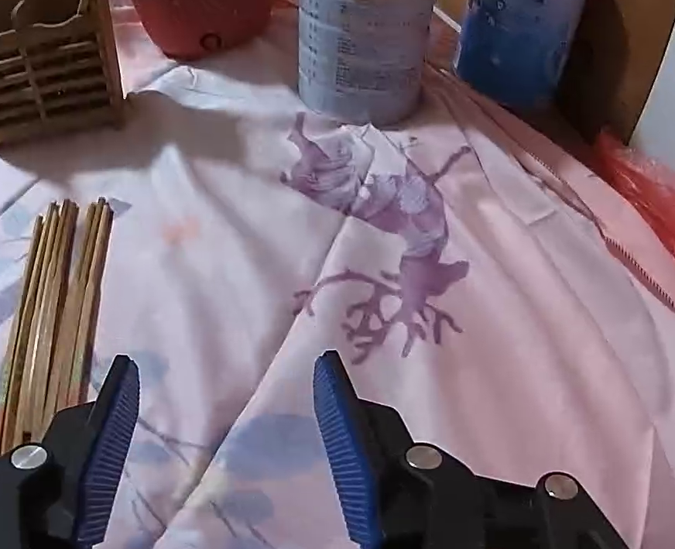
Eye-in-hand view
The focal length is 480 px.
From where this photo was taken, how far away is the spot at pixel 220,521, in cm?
20.7 cm, roughly.
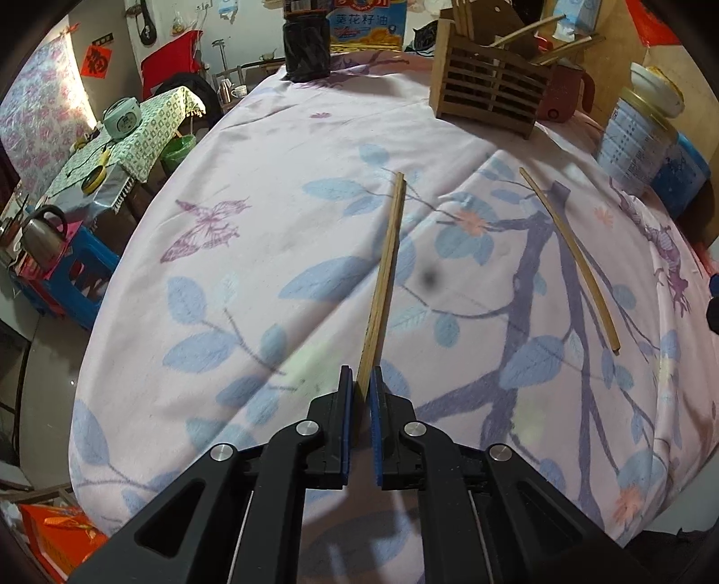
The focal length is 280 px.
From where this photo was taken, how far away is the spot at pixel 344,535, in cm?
9.1 cm, roughly.
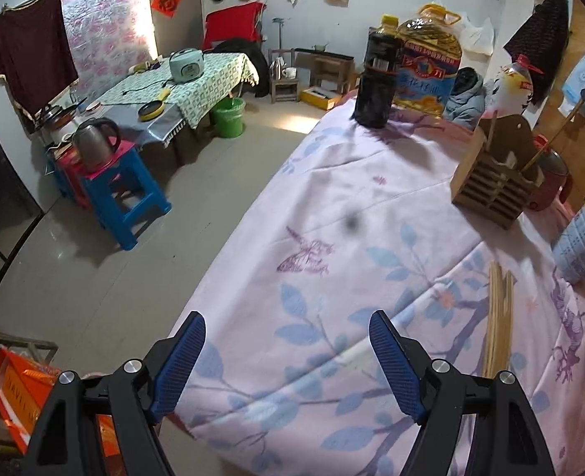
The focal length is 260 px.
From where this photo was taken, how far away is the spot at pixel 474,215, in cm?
38.1 cm, roughly.
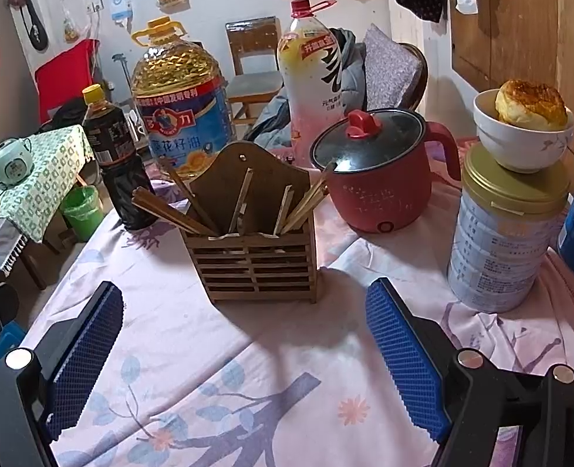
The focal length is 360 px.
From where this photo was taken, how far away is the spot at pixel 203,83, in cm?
55.2 cm, roughly.
